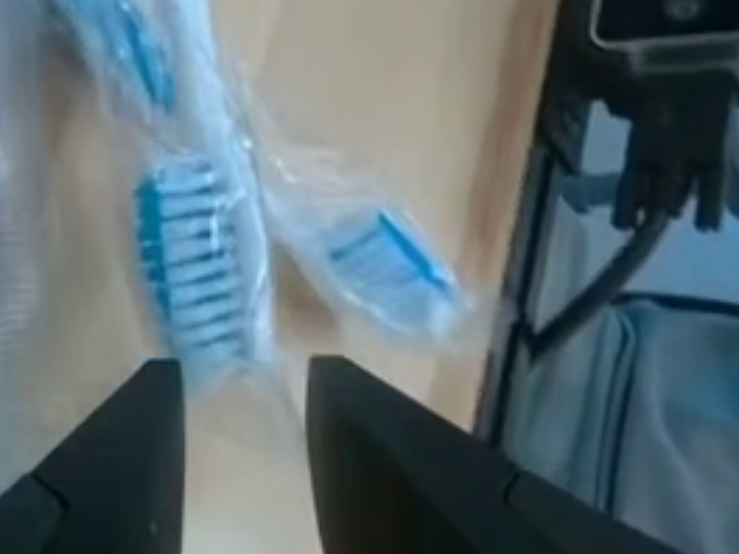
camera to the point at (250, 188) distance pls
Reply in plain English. The z-distance from the camera to the point at (250, 188) is 13.1 centimeters.
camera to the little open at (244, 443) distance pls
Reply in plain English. The z-distance from the camera to the little open at (244, 443) is 14.8 centimeters.
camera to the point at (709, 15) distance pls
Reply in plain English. The z-distance from the camera to the point at (709, 15) is 23.5 centimeters.
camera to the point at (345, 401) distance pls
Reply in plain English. The z-distance from the camera to the point at (345, 401) is 9.2 centimeters.
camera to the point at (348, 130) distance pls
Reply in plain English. The z-distance from the camera to the point at (348, 130) is 17.3 centimeters.
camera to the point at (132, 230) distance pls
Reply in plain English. The z-distance from the camera to the point at (132, 230) is 12.3 centimeters.
